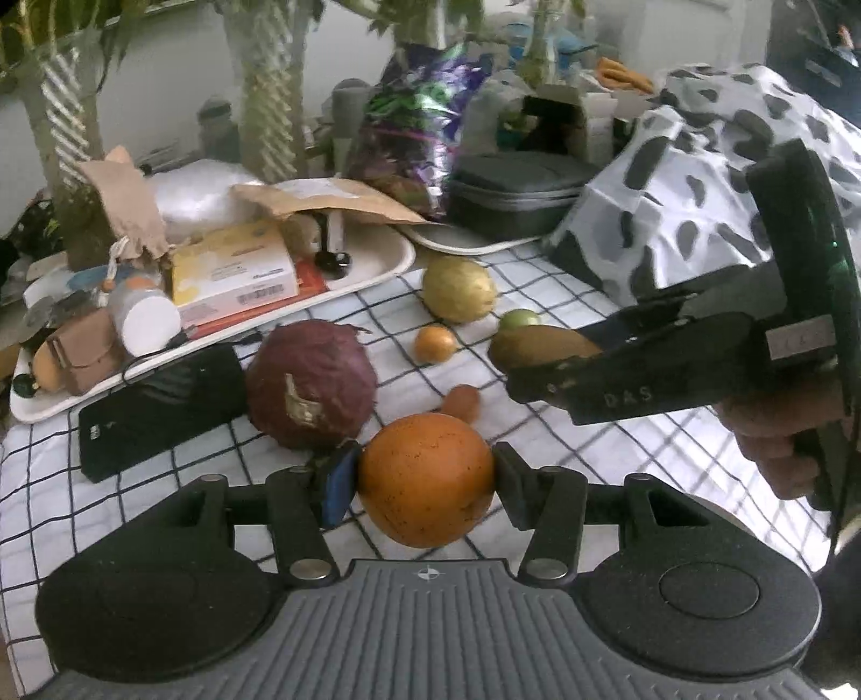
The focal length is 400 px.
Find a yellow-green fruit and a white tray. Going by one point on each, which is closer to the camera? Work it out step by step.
Yellow-green fruit: pixel (458, 292), depth ≈ 30.2 cm
White tray: pixel (381, 253), depth ≈ 39.3 cm
Comparison: 30.2 < 39.3
Closer to the camera: yellow-green fruit
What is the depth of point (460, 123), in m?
0.397
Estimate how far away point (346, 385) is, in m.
0.207
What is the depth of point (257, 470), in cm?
22.3
